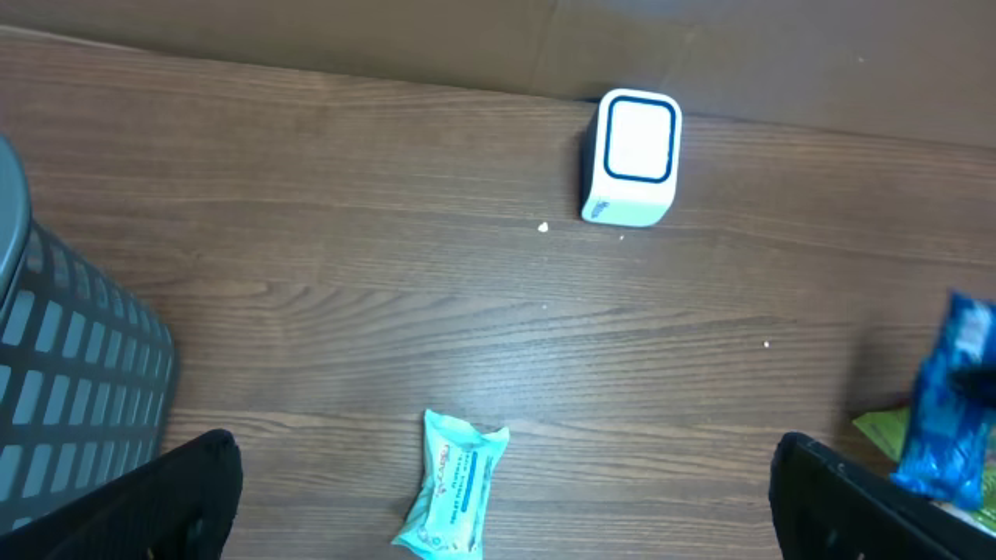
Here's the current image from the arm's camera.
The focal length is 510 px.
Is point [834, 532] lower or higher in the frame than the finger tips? Lower.
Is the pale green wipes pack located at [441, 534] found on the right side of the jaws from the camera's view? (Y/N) N.
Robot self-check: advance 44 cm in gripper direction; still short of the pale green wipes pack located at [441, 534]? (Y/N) N.
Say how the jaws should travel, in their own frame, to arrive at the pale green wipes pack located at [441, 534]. Left: 4.8 cm, down: 30.0 cm, forward: 21.2 cm.
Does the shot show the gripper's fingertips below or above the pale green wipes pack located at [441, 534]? Above.
